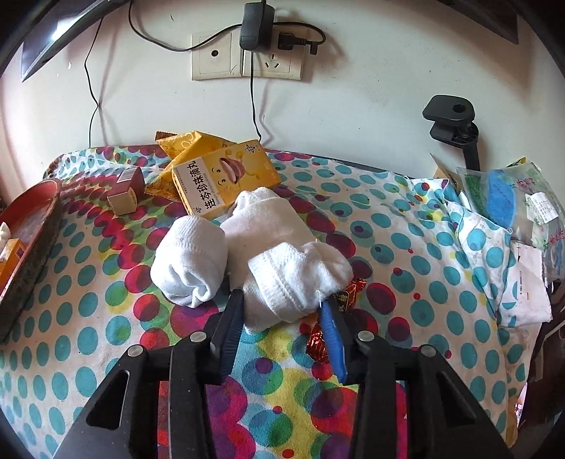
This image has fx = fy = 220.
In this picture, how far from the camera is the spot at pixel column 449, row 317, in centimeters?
Maybe 14.1 cm.
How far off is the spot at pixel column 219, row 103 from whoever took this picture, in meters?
0.286 m or so.
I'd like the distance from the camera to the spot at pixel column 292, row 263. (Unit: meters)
I'd estimate 0.114 m.
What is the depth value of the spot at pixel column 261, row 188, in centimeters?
About 16.0 cm.
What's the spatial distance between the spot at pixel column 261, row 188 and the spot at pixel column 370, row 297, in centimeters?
Best guess: 11.8 cm.
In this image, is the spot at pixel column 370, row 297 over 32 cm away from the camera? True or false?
false
